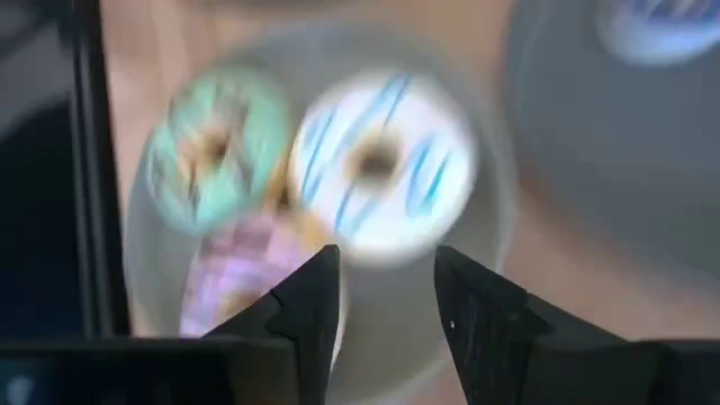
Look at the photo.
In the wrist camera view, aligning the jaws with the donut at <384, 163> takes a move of 0.00 metres to the left and 0.02 metres up.
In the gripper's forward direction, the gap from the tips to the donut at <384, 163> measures 0.05 metres.
